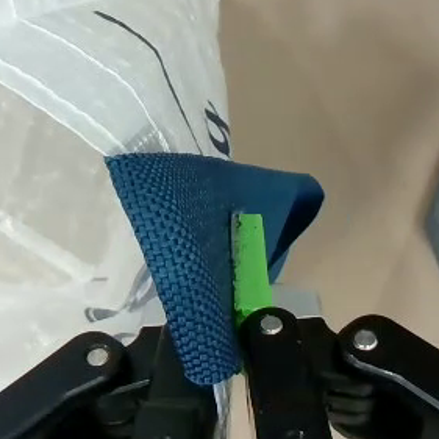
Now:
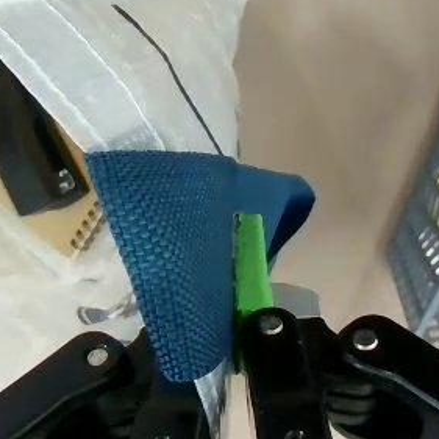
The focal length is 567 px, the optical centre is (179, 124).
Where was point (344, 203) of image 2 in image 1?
[380, 180]
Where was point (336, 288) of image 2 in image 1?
[376, 265]
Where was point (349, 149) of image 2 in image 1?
[381, 125]
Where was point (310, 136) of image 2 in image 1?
[342, 114]
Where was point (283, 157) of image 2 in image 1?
[317, 136]
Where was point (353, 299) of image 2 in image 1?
[394, 276]
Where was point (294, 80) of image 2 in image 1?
[323, 59]
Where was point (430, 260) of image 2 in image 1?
out of view
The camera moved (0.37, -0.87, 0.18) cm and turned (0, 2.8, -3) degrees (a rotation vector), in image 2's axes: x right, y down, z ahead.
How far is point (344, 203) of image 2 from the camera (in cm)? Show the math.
In image 1: (380, 180)
Lens distortion: too large to triangulate
Estimated depth: about 34.4 cm
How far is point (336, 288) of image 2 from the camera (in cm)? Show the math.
In image 1: (376, 265)
Lens distortion: too large to triangulate
Estimated depth: about 35.0 cm
